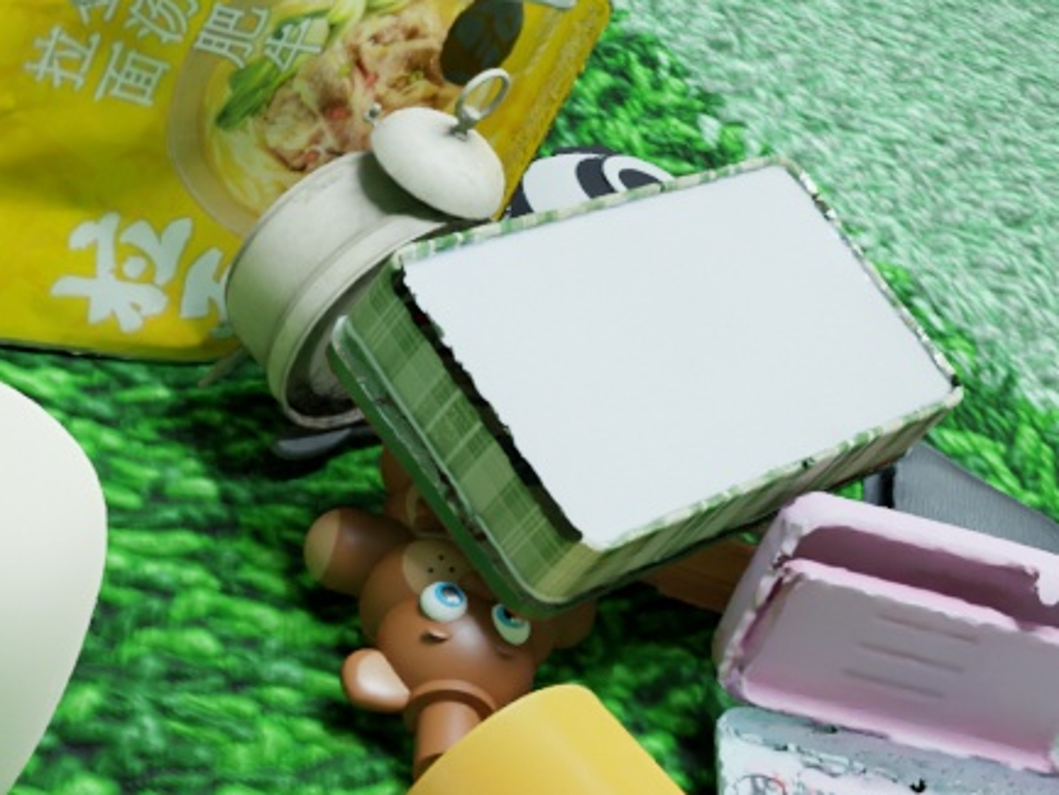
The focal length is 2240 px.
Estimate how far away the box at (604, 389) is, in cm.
71.8
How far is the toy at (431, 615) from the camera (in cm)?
68.1
